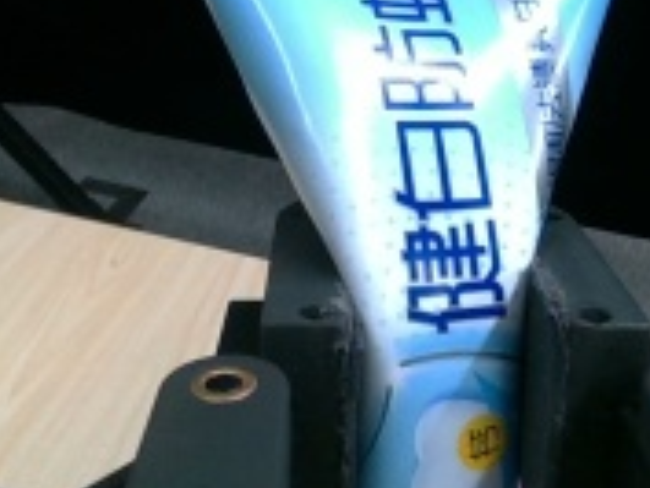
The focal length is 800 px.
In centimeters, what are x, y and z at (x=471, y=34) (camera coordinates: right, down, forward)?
(1.7, -2.4, 9.1)

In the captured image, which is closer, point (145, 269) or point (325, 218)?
point (325, 218)

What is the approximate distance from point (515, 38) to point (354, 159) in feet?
0.082

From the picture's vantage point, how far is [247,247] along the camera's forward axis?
1.423 meters

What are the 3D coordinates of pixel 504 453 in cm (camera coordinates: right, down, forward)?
(2.0, 2.3, 8.8)

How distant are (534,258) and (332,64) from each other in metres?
0.031

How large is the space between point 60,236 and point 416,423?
402mm

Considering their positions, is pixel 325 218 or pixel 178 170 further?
pixel 178 170

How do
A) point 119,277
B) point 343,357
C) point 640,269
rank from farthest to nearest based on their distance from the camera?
point 640,269
point 119,277
point 343,357

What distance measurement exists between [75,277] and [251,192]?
3.732 feet

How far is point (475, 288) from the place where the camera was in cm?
8.7

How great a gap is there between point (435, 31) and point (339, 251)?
2.8 centimetres

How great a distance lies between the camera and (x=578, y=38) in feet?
0.309

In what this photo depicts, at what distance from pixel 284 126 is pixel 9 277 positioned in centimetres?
37.2

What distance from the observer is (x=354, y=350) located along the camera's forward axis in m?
0.082

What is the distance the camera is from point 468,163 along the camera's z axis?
0.088m

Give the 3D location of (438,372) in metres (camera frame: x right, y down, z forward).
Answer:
(0.012, 0.014, 0.086)

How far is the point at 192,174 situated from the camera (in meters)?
1.599

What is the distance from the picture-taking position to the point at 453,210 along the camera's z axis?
0.087 m

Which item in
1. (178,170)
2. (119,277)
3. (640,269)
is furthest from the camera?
(178,170)

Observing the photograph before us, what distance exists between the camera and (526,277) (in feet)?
0.289

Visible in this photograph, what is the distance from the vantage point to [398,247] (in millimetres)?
86

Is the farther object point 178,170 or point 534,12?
point 178,170
